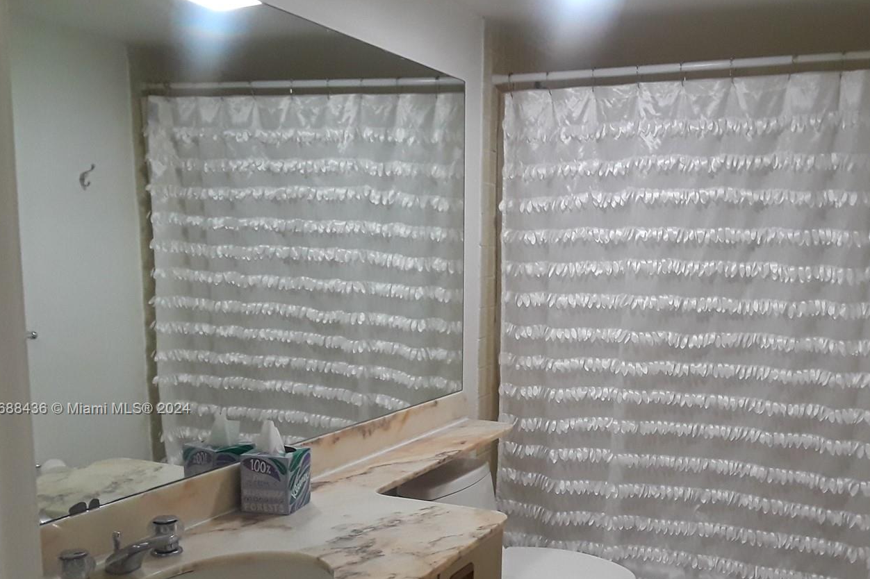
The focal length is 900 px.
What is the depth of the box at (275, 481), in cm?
195.4
